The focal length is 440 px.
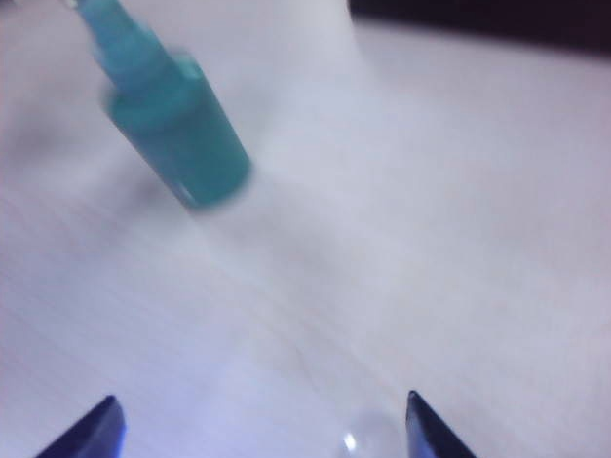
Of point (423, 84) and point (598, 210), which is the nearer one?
point (598, 210)

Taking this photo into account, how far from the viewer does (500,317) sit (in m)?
0.178

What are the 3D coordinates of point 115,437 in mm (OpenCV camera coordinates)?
(-38, 42, 90)

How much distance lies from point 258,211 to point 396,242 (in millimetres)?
73

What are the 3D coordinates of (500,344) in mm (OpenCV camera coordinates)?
(76, 45, 172)

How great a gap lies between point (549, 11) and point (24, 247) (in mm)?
315

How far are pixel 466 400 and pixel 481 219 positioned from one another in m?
0.079

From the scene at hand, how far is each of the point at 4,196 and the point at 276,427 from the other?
0.232 m

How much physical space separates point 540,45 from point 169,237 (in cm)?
22.9

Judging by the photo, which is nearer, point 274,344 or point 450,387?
point 450,387

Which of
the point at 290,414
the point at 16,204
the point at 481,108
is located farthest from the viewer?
the point at 16,204

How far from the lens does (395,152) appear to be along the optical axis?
9.15 inches

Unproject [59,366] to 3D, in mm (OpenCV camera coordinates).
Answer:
(-116, 65, 211)

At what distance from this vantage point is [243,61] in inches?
11.85

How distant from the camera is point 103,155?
283mm

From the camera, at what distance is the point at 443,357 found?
175mm

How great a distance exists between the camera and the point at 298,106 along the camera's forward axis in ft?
0.873

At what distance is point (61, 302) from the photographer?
0.756ft

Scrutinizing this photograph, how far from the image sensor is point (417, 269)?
196 mm

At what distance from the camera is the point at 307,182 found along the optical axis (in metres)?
0.235

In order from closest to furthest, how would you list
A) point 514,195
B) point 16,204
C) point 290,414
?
point 290,414 → point 514,195 → point 16,204

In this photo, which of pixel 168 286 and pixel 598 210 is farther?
pixel 168 286

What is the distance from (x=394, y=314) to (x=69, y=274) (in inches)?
6.75
